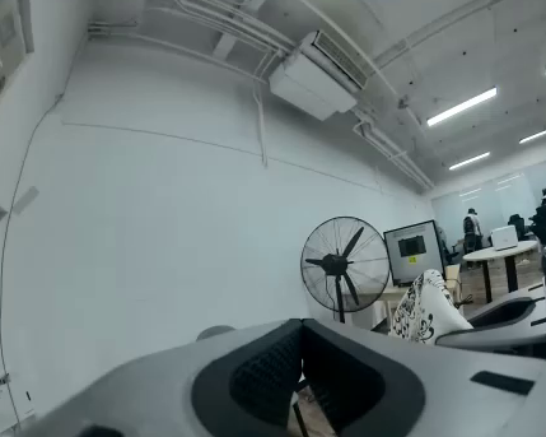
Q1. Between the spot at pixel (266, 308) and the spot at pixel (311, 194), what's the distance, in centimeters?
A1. It's about 129.1 centimeters.

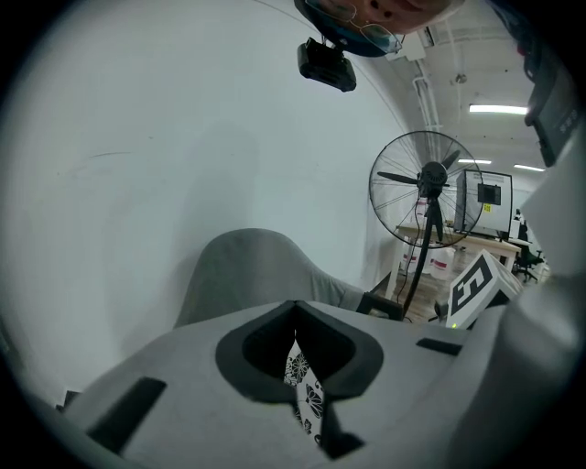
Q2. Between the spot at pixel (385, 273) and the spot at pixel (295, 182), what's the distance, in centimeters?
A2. It's about 150.0 centimeters.

